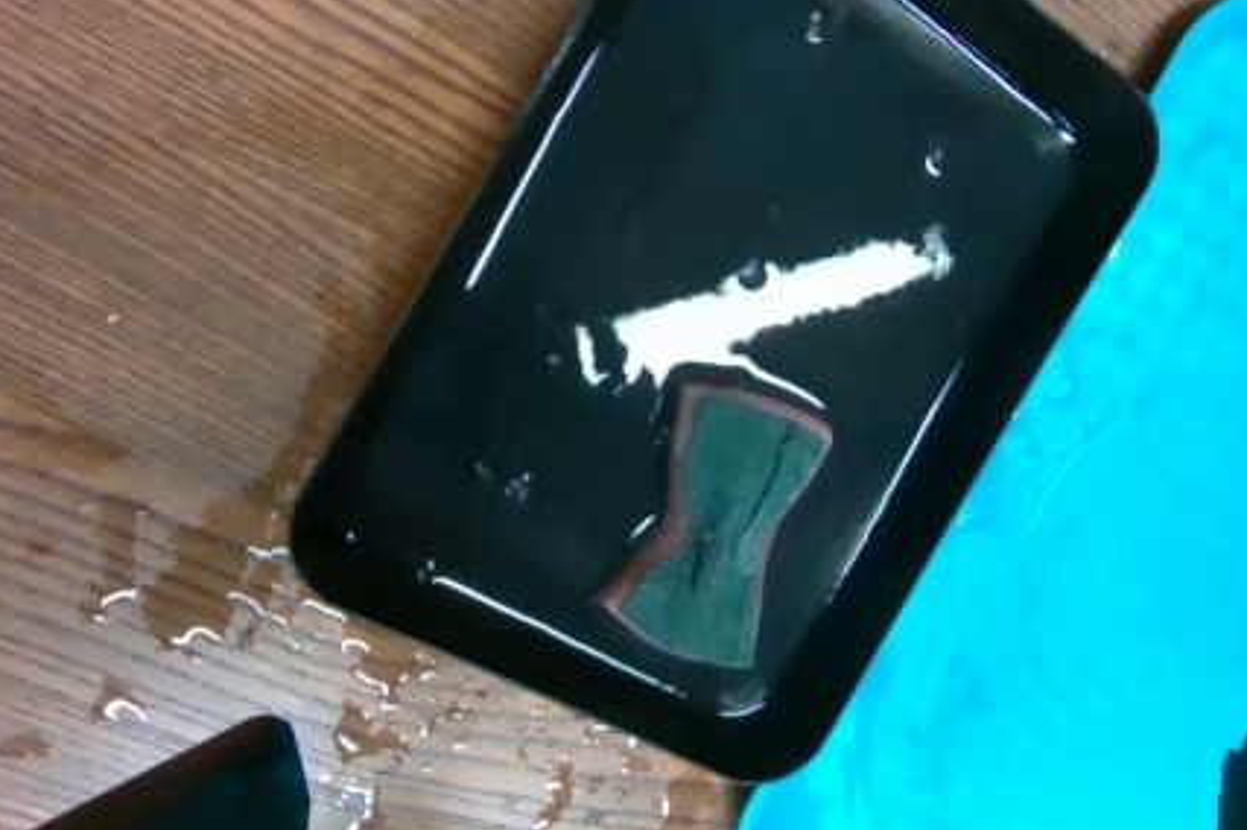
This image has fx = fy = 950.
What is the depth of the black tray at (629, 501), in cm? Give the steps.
True size ≈ 19.0 cm
Edge pixels: (490, 179), (977, 463)
Size in pixels = √((977 − 490)² + (463 − 179)²) = 564 px
Depth = focal length × true size ÷ size in pixels = 950 × 19.0 ÷ 564 = 32.0 cm
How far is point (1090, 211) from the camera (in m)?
0.338
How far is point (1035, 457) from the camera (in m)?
0.368
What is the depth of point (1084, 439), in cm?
37.3
